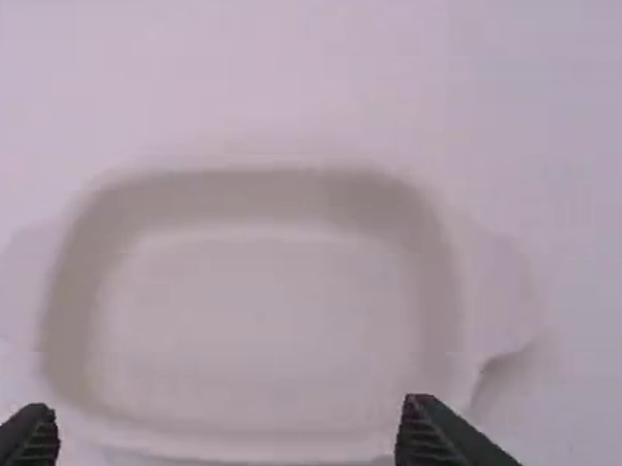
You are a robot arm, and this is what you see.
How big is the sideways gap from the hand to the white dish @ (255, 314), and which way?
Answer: Right 1.3 centimetres
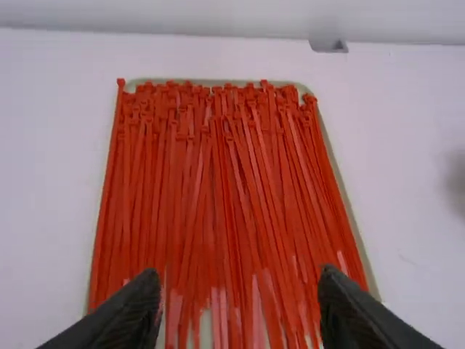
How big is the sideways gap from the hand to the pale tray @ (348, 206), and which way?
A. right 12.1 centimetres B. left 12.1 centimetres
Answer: A
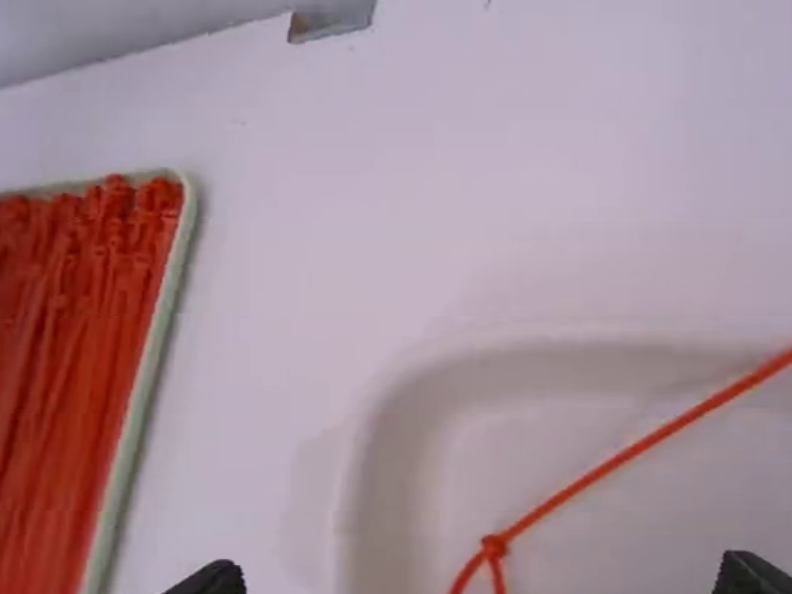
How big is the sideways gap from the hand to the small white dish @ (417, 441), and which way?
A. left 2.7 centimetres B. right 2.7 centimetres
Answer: A
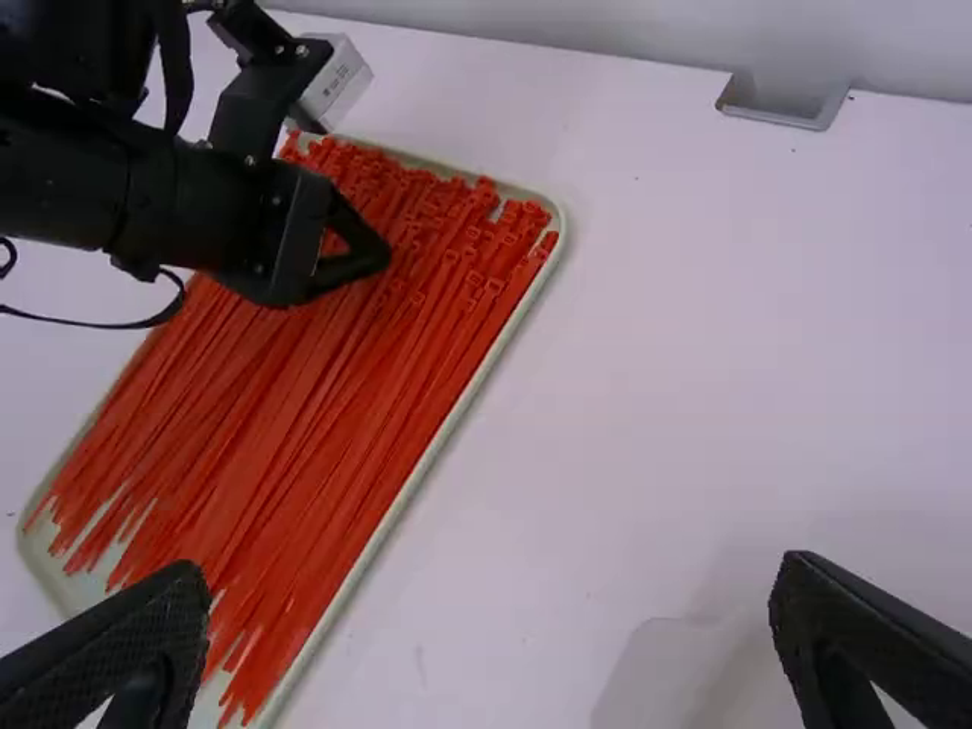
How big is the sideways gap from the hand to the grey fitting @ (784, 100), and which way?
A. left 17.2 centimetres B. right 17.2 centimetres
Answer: B
